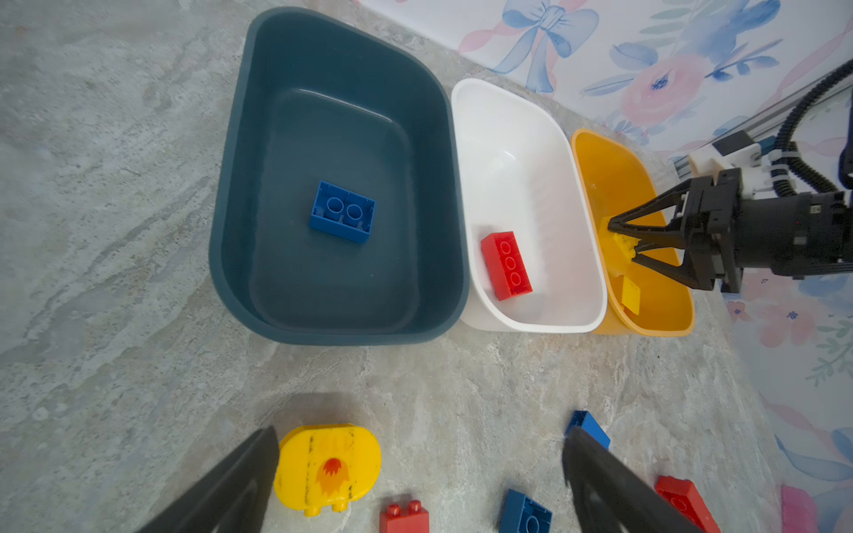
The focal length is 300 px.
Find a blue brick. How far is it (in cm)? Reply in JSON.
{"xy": [342, 213], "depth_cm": 24.6}
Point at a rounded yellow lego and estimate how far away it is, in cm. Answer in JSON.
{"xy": [330, 458], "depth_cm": 18.1}
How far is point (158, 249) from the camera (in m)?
0.202
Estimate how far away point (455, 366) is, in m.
0.272
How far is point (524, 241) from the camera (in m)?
0.359
